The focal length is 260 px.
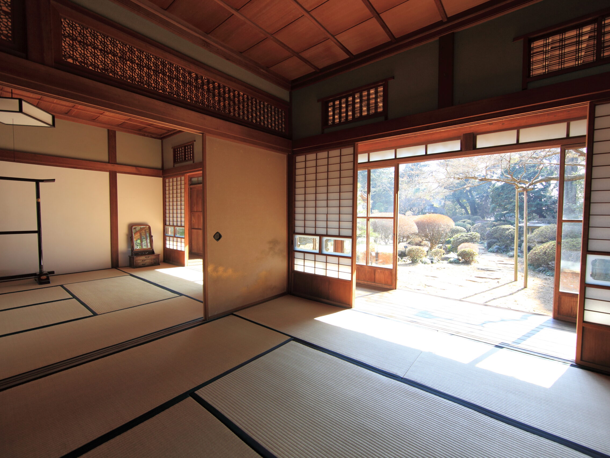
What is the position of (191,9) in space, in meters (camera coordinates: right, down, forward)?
(-1.08, -2.08, 2.54)

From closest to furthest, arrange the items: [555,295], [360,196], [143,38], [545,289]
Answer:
[143,38] < [555,295] < [545,289] < [360,196]

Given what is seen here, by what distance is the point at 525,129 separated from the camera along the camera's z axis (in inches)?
125

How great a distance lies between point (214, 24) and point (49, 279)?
523 cm

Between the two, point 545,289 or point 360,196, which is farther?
point 360,196

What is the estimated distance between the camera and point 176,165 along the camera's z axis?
6509 mm

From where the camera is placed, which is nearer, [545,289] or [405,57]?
[405,57]

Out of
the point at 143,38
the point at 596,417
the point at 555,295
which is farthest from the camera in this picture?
the point at 555,295

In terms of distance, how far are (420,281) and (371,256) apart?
7.01 feet

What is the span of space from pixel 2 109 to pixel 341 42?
3.80 m

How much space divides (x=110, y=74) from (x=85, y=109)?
3.51m

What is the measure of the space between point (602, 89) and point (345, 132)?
7.57 feet

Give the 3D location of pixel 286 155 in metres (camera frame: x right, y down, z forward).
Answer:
(-0.28, -1.12, 4.04)

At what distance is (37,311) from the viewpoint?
3320mm

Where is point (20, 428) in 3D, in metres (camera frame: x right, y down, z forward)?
(-1.60, 1.12, 1.53)

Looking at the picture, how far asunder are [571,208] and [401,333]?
2.49 metres

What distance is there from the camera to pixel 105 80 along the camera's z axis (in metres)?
2.28

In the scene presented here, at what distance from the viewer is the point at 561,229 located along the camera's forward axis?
119 inches

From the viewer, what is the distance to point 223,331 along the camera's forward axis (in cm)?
281

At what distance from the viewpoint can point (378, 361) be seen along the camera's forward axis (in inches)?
87.2

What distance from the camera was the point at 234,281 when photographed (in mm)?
3379

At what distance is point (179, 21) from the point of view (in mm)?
2687
